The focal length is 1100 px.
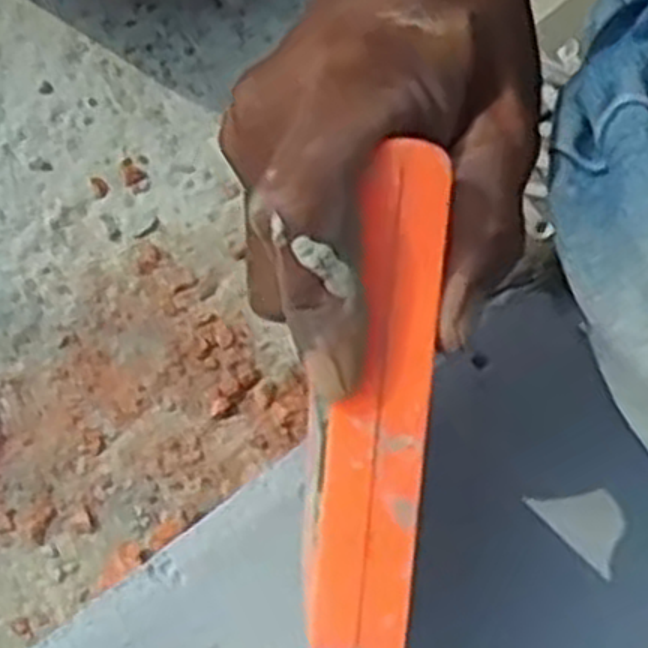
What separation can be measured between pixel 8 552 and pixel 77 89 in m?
0.24

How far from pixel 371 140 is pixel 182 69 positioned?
36.8 centimetres

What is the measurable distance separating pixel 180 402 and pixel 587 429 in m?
0.21

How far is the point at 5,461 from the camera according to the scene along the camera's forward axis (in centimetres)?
50.0

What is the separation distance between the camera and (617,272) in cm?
24.6

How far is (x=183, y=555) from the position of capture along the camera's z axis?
13.71 inches

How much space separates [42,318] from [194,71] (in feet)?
0.52

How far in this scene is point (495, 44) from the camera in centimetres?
27.1

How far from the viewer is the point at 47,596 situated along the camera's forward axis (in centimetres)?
48.1

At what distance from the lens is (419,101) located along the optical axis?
0.25 meters

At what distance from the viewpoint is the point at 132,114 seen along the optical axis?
0.57m

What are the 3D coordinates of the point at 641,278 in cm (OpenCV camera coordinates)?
(6.3, -0.9, 23.6)

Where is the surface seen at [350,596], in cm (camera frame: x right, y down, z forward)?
(0.5, 6.3, 25.8)

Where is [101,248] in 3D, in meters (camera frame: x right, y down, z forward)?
(-0.112, -0.038, 0.545)

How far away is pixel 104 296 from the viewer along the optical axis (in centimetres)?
53.6

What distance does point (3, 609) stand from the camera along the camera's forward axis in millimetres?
475

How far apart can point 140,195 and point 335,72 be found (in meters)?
0.33
